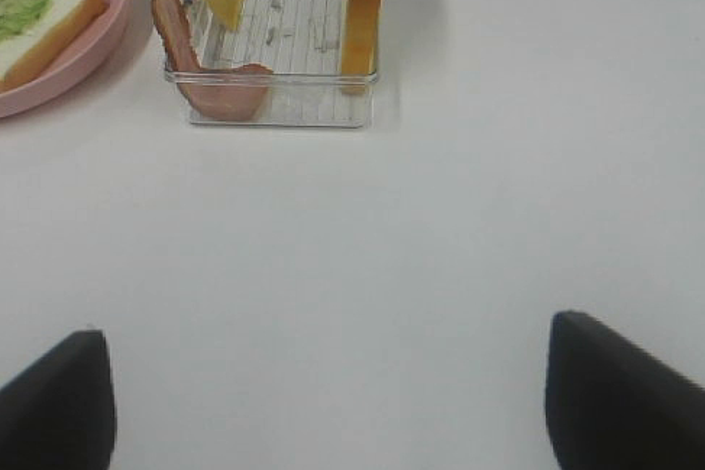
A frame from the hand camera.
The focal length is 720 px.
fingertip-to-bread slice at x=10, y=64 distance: 42.5cm
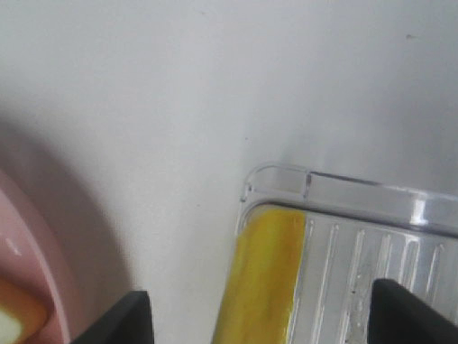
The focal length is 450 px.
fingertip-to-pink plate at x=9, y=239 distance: 12.6cm
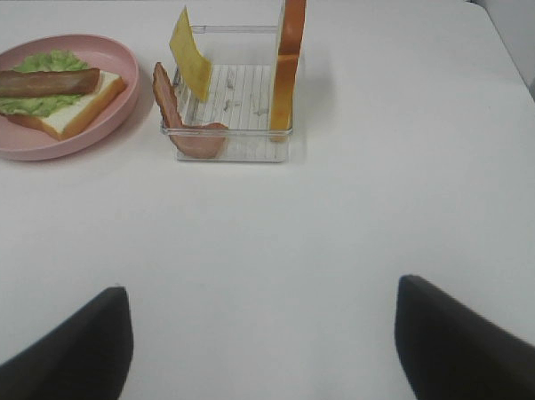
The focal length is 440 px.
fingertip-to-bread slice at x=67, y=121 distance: 42.5cm
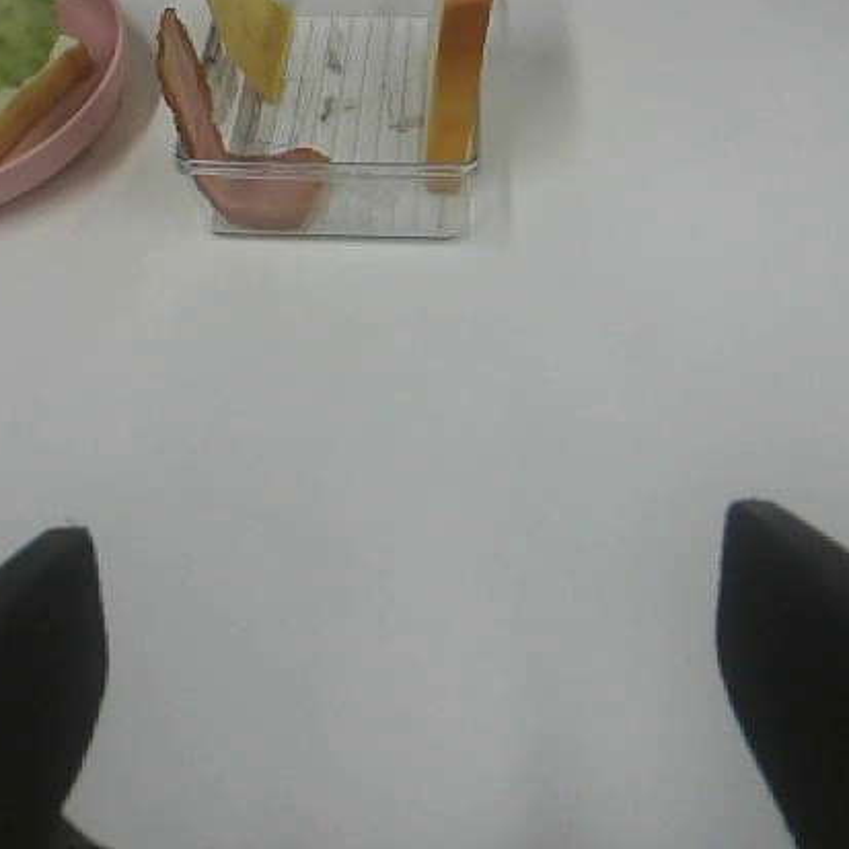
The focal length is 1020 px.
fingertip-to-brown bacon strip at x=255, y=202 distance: 35.6cm
